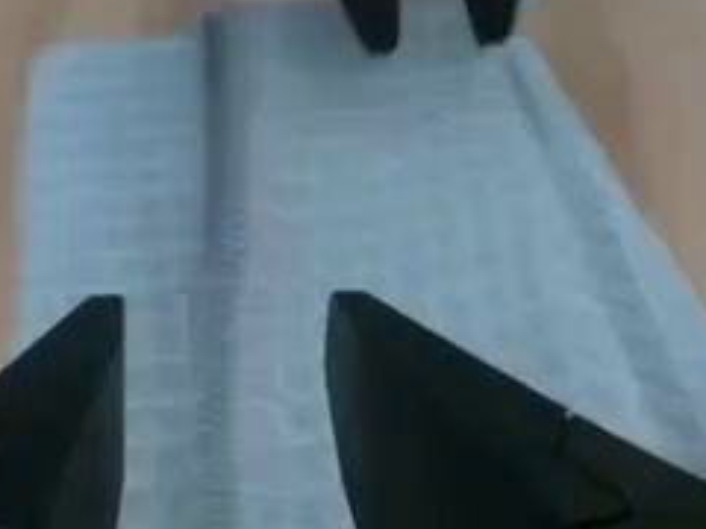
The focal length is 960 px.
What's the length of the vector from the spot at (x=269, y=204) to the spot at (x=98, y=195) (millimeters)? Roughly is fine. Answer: That's roughly 38 mm.
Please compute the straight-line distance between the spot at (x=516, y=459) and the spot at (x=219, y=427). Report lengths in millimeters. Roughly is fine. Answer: Best guess: 109 mm.
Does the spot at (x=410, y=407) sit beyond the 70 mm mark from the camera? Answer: Yes.
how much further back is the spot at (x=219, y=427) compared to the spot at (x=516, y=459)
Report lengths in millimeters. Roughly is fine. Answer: 102 mm more distance.
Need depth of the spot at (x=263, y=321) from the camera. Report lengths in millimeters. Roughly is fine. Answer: It's 188 mm away.
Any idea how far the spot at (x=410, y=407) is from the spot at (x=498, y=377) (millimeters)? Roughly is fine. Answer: I'd say 9 mm.
